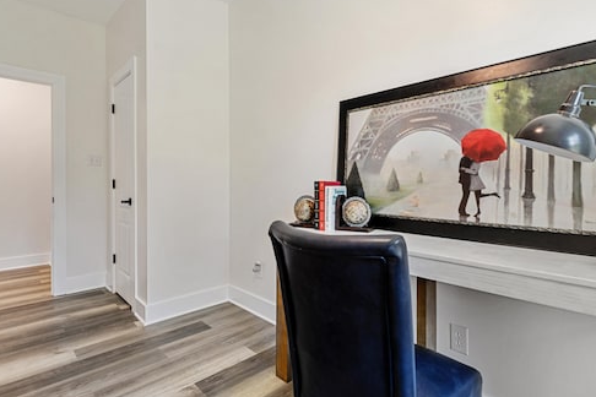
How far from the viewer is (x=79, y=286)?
11.4ft

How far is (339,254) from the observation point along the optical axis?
77cm

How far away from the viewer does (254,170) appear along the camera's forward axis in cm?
276

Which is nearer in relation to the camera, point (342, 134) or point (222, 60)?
point (342, 134)

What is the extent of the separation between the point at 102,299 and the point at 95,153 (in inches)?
57.5

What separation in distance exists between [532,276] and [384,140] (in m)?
1.01

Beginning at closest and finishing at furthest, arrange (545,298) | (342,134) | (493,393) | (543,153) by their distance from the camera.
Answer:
(545,298)
(543,153)
(493,393)
(342,134)

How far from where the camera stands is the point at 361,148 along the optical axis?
1.89m

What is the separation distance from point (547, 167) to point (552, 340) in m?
0.66

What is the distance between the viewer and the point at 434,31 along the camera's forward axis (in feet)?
5.01

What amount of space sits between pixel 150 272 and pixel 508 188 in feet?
8.28

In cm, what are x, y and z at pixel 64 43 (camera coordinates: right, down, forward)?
(-231, -156, 333)

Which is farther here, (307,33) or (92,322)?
(92,322)

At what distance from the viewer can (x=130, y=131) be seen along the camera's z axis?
294 centimetres

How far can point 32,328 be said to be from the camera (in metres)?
2.63

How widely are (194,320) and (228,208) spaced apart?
96 cm

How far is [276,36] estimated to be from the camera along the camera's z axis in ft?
8.14

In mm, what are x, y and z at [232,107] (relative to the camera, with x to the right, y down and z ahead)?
(-591, -850, 2999)

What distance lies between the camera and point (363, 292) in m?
0.78

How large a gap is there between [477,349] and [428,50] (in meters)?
1.43

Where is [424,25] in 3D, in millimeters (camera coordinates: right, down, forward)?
(652, -890, 1563)

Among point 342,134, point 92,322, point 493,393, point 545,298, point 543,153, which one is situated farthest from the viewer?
point 92,322

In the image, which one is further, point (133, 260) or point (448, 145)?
point (133, 260)
